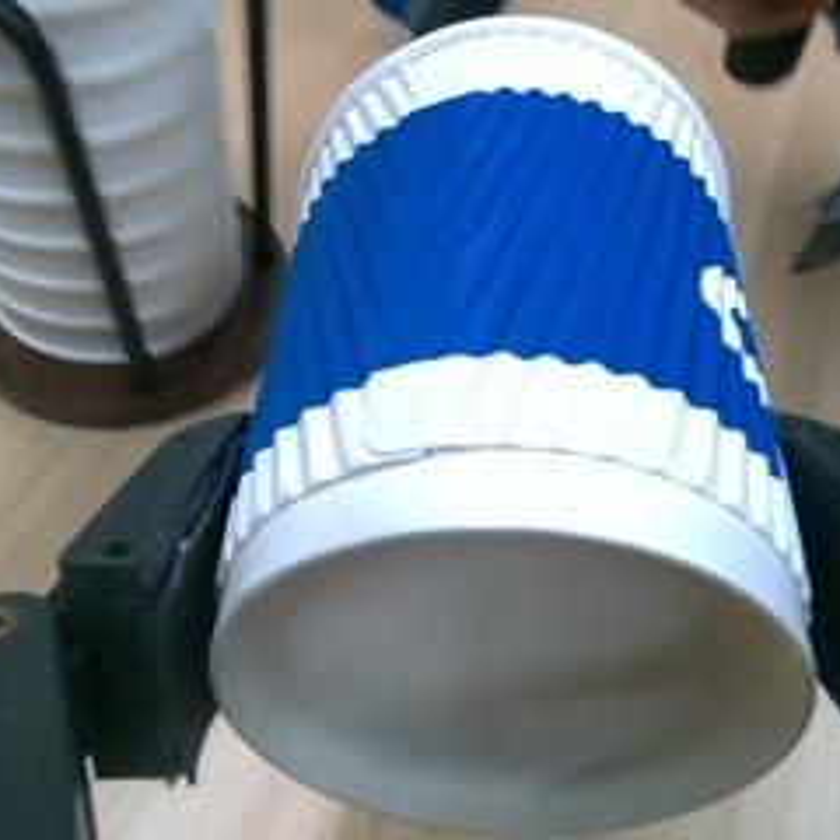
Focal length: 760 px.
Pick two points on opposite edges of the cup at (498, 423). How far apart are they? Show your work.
Actual size ≈ 5.0 cm
Endpoints: (253, 423), (771, 423)
Size in pixels = 771 − 253 = 518 px
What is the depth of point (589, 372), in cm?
6.4
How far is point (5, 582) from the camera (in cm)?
19.8
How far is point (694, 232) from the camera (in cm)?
8.3
